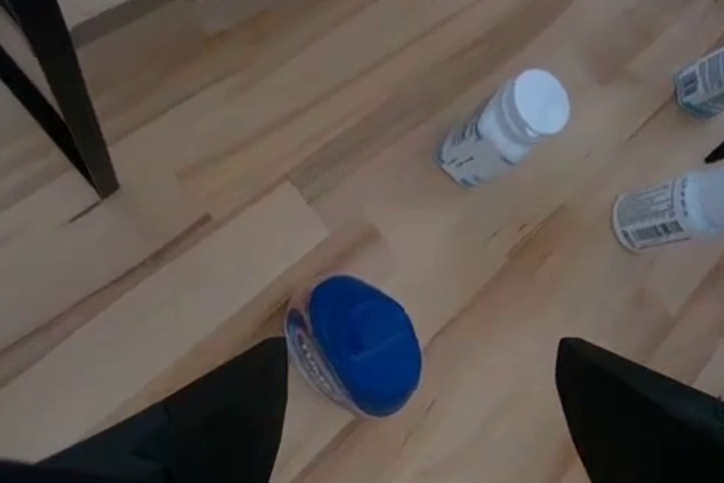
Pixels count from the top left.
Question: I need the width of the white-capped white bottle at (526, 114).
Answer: 3.8 cm

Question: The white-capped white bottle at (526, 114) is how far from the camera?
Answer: 28.4 cm

